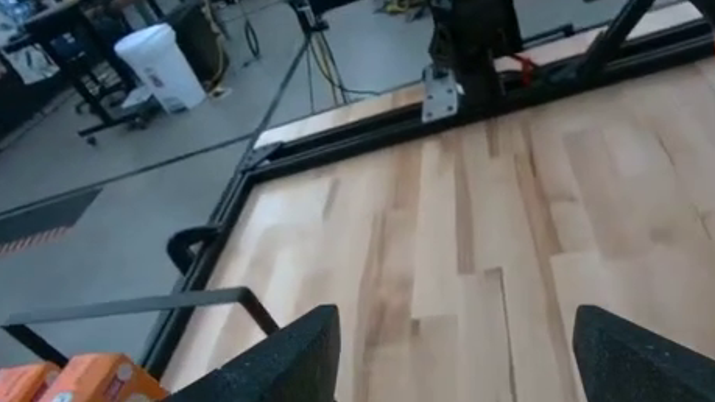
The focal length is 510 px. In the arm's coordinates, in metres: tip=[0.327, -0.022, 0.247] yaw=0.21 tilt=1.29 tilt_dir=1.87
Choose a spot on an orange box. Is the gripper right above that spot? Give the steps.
Orange box: at (102, 390)
Spot straight below the gripper: below the picture
Gap right in the picture ≈ -0.222 m
Gap up in the picture ≈ 0.095 m
Picture right, in the arm's axes = (cos(yaw), sin(yaw)) = (cos(0.21), sin(0.21)) = (0.978, 0.208)
Picture up, in the arm's axes = (-sin(yaw), cos(yaw)) = (-0.208, 0.978)
Move = gap right * picture right + gap up * picture up = -0.222 * (0.978, 0.208) + 0.095 * (-0.208, 0.978) = (-0.237, 0.047) m
Target = tip + move = (0.327, -0.022) + (-0.237, 0.047) = (0.090, 0.025) m
Distance to move = sqrt((-0.237)^2 + 0.047^2) = 0.242 m
Lined up (within 0.02 m)? 0.242 >= 0.02, so no
